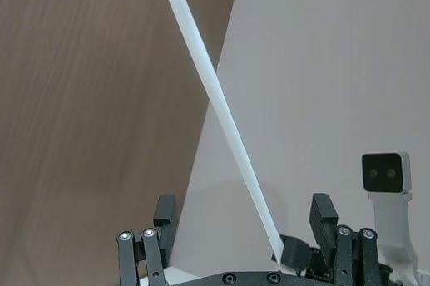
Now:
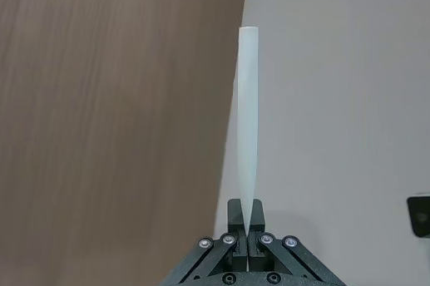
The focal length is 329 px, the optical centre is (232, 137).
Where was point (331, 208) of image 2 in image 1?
[315, 170]
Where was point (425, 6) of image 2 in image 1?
out of view
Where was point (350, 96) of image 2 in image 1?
[341, 63]
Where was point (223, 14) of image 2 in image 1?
out of view
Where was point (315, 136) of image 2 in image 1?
[305, 102]
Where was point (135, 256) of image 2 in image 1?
[126, 203]
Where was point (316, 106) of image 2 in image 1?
[308, 72]
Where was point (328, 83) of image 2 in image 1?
[320, 50]
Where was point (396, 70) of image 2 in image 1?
[387, 39]
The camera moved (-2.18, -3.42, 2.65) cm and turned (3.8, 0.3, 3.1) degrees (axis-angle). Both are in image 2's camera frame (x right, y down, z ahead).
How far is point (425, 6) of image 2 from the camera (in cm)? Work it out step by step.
Same point in image 1: out of view, so can't triangulate
Depth ~ 57.7 cm
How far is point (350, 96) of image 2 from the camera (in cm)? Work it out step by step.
Same point in image 1: (341, 63)
Lens distortion: small
Corrected for the turn = (341, 63) rotated by (-3.8, -0.3, -3.1) degrees = (334, 80)
Disparity in x = 334 - 350 = -16 px
Pixels from centre = 334 - 232 = 102 px
Depth = (focal length * move right - pixels from centre * move ahead) / disparity = (329 * (-2.18) - 102 * 2.65) / (-16) = (-717.22 - 270.3) / (-16) = -987.52 / (-16) = 61.7 cm
